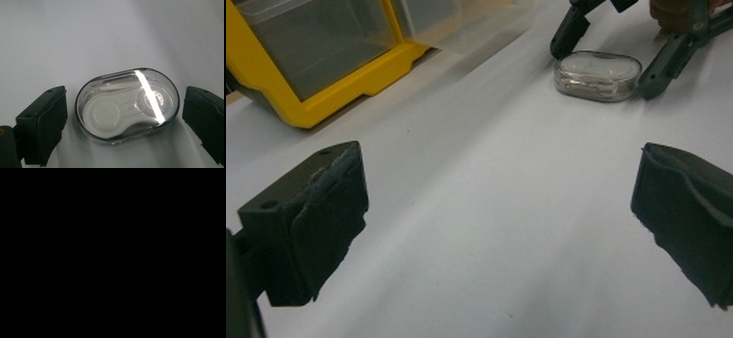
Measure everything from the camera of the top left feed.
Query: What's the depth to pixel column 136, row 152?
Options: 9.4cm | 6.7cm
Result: 9.4cm
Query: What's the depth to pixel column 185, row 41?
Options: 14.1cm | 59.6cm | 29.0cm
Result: 14.1cm
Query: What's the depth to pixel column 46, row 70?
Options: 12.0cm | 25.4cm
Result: 12.0cm
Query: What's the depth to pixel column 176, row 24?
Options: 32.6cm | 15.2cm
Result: 15.2cm
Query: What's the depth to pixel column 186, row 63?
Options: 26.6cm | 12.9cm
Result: 12.9cm
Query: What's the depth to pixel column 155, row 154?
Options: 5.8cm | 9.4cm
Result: 9.4cm
